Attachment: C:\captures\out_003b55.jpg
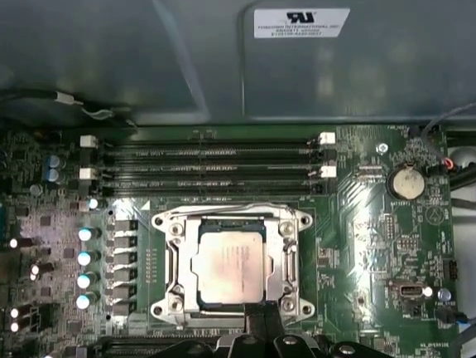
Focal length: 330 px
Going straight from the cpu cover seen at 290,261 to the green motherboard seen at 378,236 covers 5.9 cm.
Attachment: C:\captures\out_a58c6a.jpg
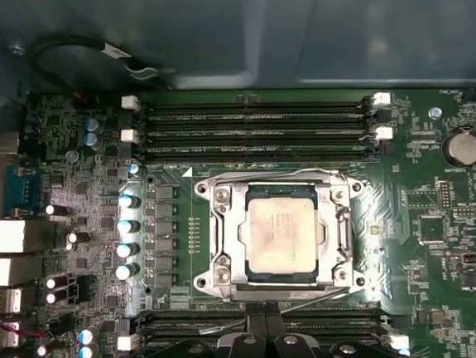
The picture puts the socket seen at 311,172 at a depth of 19.9 cm.
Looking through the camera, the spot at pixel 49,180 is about 20.4 cm away.
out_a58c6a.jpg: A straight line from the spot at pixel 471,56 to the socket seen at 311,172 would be 10.3 cm long.
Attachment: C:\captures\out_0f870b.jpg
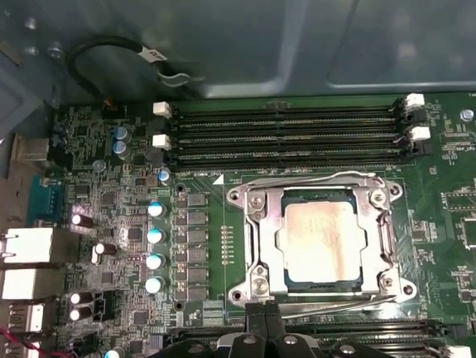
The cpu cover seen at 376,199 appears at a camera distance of 18.4 cm.
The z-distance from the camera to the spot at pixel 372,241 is 17.7 cm.
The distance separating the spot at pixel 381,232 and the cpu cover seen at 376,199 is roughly 1.8 cm.
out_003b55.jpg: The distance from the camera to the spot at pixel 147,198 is 21.4 cm.
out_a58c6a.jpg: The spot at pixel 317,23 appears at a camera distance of 14.6 cm.
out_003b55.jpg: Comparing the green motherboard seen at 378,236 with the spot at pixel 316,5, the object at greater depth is the green motherboard seen at 378,236.
